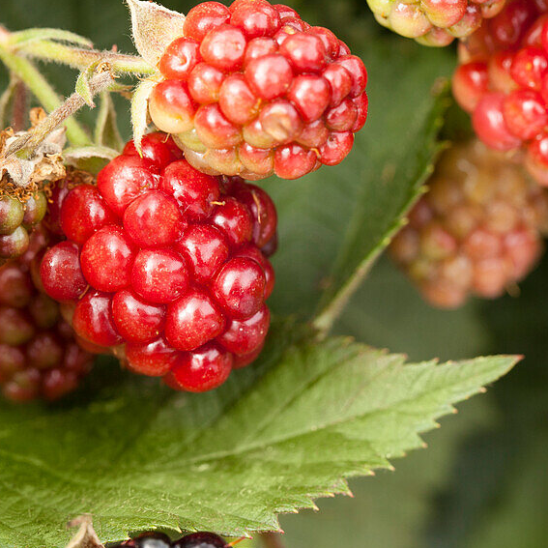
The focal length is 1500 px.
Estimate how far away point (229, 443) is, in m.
0.145
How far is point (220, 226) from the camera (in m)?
0.129
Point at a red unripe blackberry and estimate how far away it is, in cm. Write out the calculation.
Location: (165, 265)
Endpoints: (98, 178), (242, 365)
Apparent size = sqrt((242 - 98)**2 + (365 - 178)**2) = 236 px
Actual size ~ 2.0 cm
Depth = focal length * actual size / apparent size = 1500 * 2.0 / 236 = 12.7 cm
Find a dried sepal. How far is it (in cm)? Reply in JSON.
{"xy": [153, 26], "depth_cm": 12.7}
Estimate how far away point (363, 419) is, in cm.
14.0
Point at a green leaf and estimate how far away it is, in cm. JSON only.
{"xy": [162, 451], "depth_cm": 14.5}
